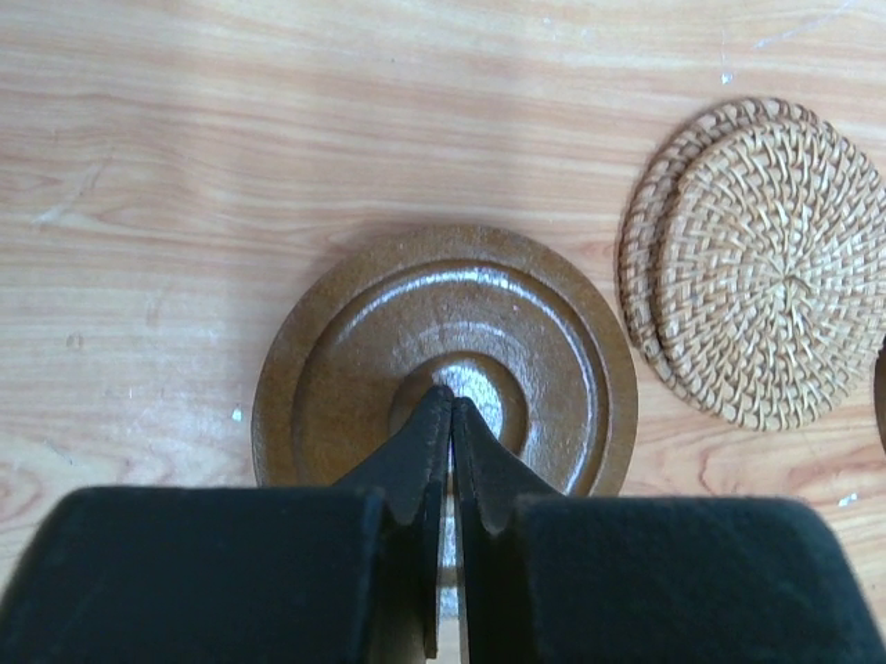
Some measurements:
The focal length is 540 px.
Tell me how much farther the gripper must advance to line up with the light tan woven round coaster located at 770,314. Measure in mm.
About 36 mm
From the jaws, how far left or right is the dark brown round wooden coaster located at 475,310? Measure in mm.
Right: 7 mm
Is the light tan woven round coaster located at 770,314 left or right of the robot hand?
Right
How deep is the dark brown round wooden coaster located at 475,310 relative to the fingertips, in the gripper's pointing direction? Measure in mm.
About 18 mm
